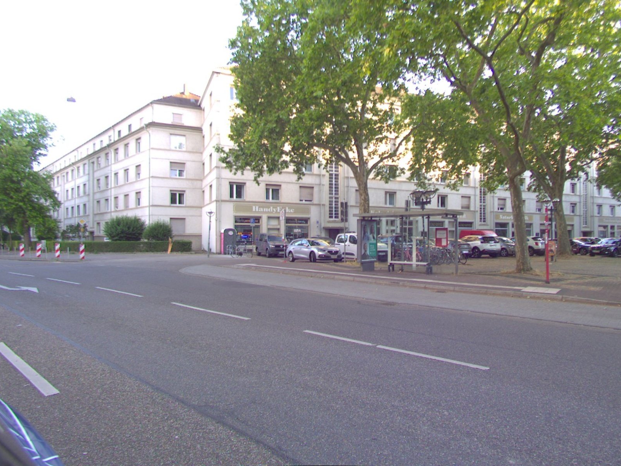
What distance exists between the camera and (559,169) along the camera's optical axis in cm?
2733

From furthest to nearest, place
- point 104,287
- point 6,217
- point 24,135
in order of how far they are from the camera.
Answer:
point 6,217
point 24,135
point 104,287

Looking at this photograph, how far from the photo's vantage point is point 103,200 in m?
53.9

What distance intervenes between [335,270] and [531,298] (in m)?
8.95

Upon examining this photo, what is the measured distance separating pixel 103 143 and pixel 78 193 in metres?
12.1

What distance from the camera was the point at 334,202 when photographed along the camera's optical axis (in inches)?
1623

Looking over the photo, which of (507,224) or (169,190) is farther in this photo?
(507,224)

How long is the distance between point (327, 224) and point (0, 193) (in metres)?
37.7

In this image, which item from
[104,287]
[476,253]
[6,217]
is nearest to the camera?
[104,287]

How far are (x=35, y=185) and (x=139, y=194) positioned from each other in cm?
1391

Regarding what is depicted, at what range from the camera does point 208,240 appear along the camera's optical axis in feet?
130

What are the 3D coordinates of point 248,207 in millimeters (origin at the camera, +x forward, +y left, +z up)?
(37135, 5913, 2357)

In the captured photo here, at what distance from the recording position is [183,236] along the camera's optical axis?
43.4m

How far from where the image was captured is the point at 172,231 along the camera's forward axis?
43154mm

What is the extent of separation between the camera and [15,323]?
7.15 m

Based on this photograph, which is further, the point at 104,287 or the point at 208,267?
the point at 208,267

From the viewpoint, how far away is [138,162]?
44830mm

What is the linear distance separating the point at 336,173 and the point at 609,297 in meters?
34.2

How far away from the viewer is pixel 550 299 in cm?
1019

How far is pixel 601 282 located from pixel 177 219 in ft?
130

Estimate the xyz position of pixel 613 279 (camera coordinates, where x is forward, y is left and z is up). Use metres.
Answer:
(12.89, -10.42, -1.54)

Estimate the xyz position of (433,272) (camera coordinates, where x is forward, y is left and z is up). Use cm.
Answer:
(1576, -507, -157)

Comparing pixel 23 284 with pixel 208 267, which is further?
pixel 208 267
